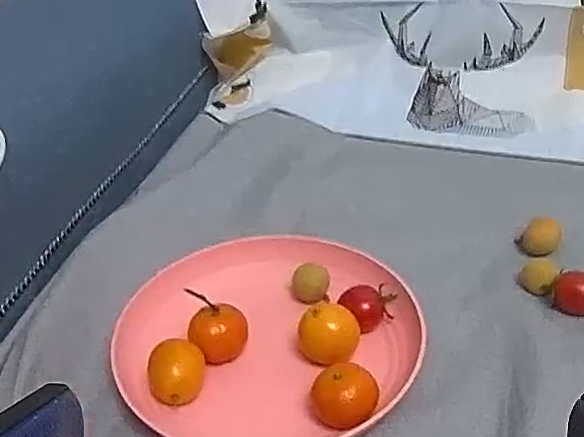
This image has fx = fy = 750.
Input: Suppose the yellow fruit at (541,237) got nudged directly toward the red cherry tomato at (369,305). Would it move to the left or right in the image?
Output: left
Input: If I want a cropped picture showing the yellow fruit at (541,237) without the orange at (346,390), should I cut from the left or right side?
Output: left
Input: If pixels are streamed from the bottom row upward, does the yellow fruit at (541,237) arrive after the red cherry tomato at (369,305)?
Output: yes
